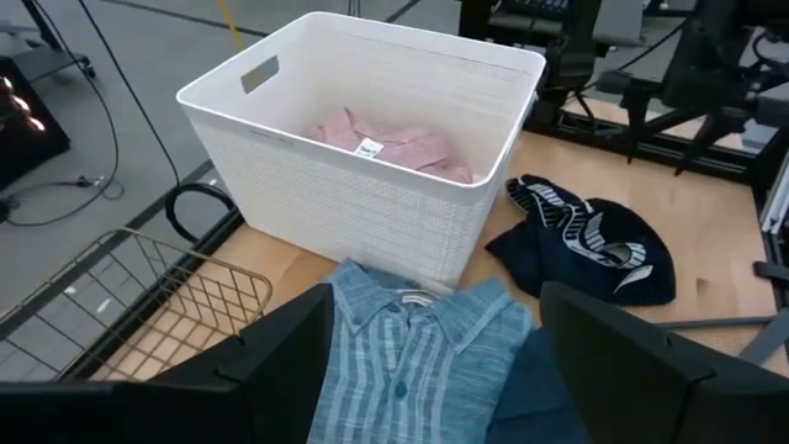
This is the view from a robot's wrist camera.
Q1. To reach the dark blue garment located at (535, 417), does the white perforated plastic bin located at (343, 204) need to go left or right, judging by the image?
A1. right

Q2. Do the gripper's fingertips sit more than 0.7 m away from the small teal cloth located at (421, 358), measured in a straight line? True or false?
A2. false

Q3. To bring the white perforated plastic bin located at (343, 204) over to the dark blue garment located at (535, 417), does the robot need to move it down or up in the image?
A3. down

